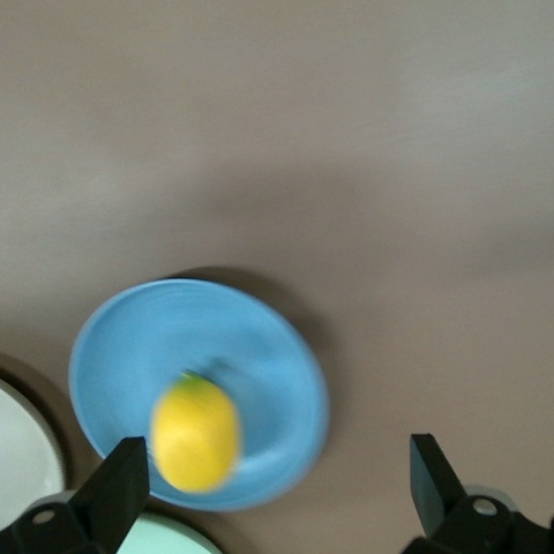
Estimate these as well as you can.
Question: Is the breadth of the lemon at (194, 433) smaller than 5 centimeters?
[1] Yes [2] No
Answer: 2

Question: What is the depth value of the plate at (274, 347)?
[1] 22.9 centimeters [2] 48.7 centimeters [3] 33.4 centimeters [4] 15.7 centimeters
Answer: 3

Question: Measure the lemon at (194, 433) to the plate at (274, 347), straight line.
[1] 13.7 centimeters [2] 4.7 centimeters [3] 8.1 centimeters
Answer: 3

